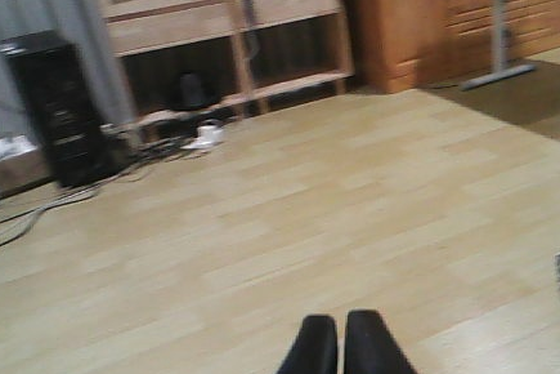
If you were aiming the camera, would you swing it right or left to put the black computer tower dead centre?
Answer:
Left.
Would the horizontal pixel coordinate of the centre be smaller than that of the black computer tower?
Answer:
No.
